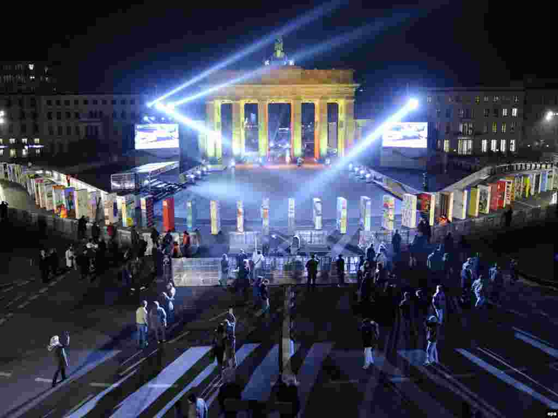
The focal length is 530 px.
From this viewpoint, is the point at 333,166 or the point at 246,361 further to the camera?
the point at 333,166

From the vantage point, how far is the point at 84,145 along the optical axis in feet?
254

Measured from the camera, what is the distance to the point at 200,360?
1482 cm

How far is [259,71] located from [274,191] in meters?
29.2

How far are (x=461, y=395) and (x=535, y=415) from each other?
1.63m

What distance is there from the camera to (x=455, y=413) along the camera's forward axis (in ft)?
39.1

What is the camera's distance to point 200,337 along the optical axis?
16.5 metres

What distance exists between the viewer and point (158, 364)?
47.7 feet

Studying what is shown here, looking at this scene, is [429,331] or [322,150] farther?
[322,150]

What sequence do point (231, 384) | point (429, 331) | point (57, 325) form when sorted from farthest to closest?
point (57, 325)
point (429, 331)
point (231, 384)

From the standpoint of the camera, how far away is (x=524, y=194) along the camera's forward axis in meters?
41.2

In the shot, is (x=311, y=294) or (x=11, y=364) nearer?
(x=11, y=364)

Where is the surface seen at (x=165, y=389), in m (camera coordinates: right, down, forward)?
(-2.82, 4.51, 13.09)

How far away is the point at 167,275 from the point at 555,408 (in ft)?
47.2

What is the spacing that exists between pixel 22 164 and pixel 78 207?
34.4 m

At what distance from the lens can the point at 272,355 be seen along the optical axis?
1508 cm

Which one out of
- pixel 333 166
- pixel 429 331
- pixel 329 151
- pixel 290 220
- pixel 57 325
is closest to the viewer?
pixel 429 331

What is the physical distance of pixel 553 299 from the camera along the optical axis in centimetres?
1966

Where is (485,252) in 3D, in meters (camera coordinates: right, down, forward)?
(10.37, 2.21, 26.42)

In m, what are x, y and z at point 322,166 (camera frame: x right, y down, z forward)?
(5.03, -4.90, 61.00)

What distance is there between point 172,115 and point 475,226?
189 feet

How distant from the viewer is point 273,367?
14328 mm

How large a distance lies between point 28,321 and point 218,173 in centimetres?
4011
